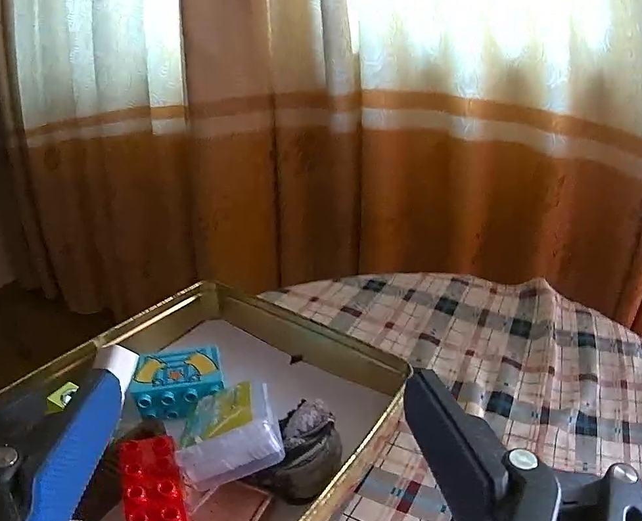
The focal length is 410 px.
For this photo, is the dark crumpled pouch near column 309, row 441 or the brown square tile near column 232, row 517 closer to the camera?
brown square tile
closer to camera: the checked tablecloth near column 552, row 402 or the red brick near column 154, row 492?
red brick
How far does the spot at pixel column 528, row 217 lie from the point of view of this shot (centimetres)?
59.1
